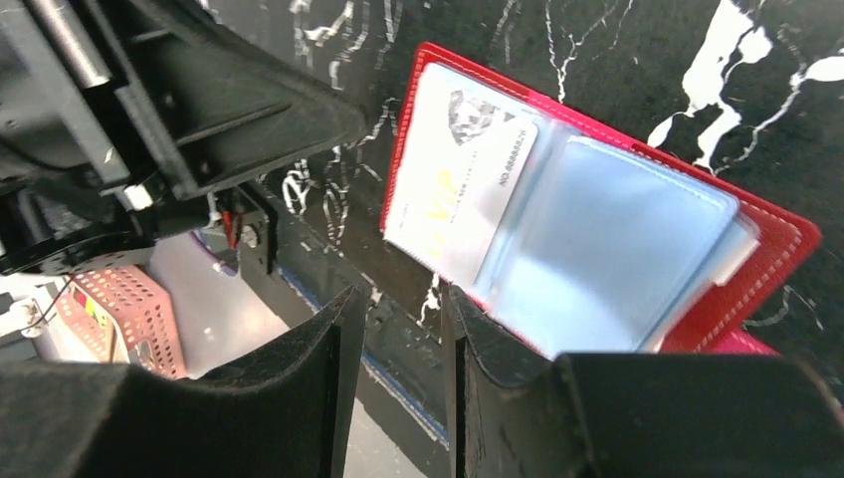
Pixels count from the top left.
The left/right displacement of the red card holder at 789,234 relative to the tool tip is 116 mm right.
